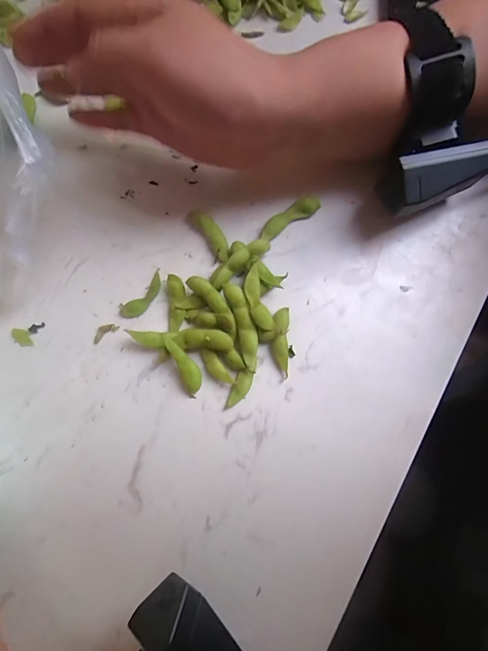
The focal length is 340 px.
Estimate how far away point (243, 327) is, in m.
0.226
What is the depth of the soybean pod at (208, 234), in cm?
24.9
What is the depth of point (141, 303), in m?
0.241
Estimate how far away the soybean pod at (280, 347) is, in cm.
23.1
